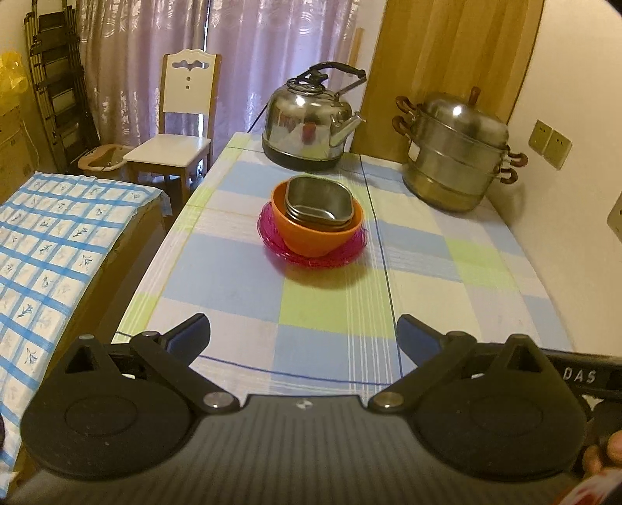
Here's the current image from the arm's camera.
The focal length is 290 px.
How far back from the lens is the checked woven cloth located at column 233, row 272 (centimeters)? 44.3 cm
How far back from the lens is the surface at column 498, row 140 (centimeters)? 56.1 cm
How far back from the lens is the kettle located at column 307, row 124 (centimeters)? 65.3 cm
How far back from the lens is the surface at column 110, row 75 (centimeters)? 141.6 cm
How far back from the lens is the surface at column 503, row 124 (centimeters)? 55.9 cm
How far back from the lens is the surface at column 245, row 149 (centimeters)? 76.7 cm
